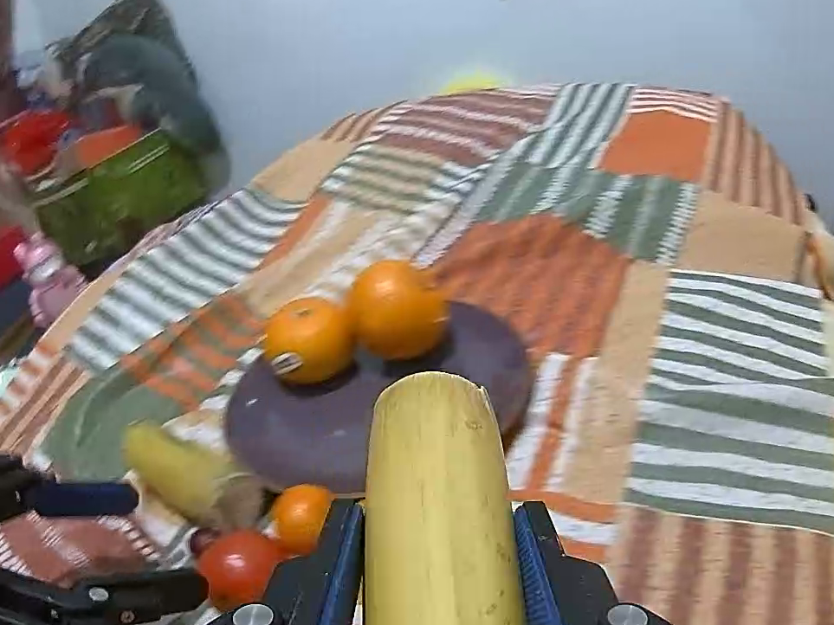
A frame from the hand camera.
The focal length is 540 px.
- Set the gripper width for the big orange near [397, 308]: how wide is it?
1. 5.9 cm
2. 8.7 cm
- 1.
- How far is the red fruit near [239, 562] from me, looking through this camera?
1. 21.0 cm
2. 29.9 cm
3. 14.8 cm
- 1.
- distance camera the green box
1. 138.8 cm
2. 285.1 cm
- 1.
